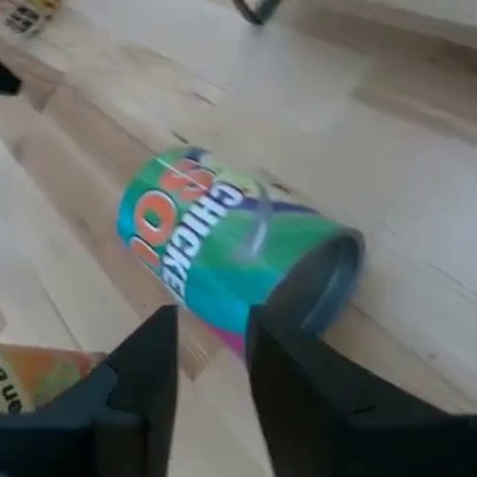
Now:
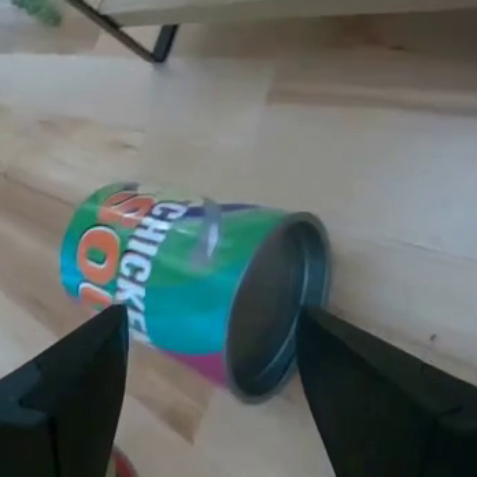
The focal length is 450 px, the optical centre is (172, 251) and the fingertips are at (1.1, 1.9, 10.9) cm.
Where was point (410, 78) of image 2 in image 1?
out of view
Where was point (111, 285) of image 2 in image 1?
[161, 249]
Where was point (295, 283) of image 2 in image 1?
[321, 283]
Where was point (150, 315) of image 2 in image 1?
[190, 286]
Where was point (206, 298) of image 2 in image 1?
[243, 287]
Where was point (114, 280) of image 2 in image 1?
[164, 245]
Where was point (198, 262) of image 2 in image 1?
[242, 254]
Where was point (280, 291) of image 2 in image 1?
[305, 289]
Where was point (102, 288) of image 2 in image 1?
[152, 248]
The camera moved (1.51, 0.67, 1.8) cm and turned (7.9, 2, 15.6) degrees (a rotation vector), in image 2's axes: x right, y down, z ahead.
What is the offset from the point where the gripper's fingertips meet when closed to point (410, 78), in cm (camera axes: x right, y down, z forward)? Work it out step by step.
In image 1: out of view, so can't triangulate
Depth ≈ 16.5 cm
Right of the camera = (x − centre x) × depth / focal length = (410 − 172) × 16.5 / 450 = 8.7 cm
Down from the camera = (y − centre y) × depth / focal length = (78 − 251) × 16.5 / 450 = -6.3 cm
From the fingertips = (right, down, depth) − fingertips = (8.7, -6.3, 16.5) − (1.1, 1.9, 10.9) = (7.6, -8.2, 5.6) cm
Between the fingers? no
